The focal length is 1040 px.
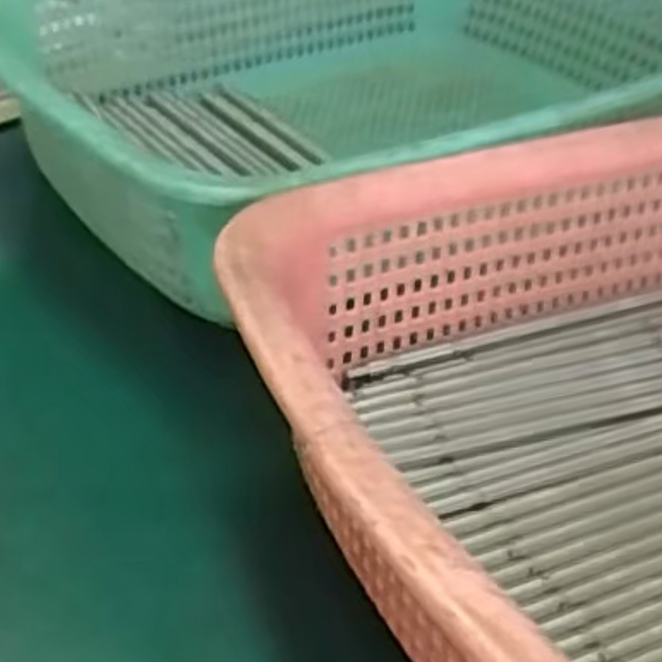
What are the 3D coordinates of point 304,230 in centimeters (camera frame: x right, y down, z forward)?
(-0.8, -2.8, 29.3)

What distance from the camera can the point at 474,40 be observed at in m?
0.556

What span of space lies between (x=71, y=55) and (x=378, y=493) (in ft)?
1.068

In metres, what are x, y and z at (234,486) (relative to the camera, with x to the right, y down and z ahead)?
(-0.029, 0.046, 0.306)

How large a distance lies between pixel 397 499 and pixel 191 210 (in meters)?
0.153

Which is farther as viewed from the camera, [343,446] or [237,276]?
[237,276]

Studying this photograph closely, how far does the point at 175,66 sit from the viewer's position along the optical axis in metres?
0.495

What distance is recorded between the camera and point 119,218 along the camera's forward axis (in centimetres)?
36.0

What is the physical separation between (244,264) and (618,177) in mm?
142

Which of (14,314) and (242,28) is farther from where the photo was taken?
(242,28)

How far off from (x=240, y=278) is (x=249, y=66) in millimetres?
279

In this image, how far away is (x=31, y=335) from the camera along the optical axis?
365 millimetres

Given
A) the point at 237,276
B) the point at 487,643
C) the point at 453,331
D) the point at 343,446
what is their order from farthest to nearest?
the point at 453,331, the point at 237,276, the point at 343,446, the point at 487,643

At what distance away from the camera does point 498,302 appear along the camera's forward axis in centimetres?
34.6

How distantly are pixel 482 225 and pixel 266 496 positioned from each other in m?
0.106

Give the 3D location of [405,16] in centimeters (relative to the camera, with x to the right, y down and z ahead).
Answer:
(3.7, -16.2, 55.5)

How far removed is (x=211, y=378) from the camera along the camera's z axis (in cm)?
34.6

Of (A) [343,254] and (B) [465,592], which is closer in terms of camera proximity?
(B) [465,592]

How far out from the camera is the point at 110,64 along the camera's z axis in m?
0.474

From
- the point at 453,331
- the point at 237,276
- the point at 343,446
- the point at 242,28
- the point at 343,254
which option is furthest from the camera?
the point at 242,28

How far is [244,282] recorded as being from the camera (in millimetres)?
260

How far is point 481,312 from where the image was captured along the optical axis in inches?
13.57

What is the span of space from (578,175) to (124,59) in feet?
0.758
